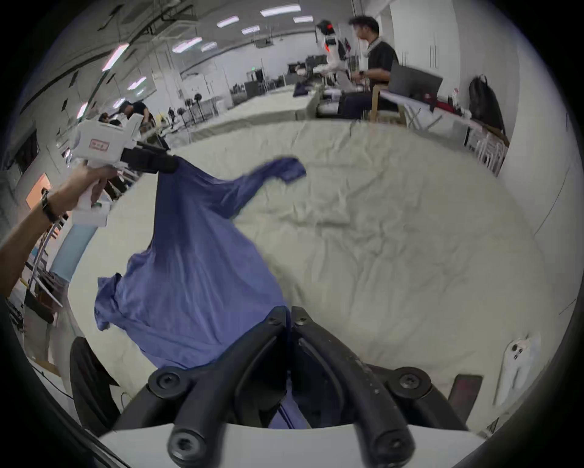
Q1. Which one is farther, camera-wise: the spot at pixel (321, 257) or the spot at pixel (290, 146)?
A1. the spot at pixel (290, 146)

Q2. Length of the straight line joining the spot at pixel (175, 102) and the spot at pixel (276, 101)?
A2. 690.6 cm

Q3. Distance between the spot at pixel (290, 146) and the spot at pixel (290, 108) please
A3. 86.5 cm

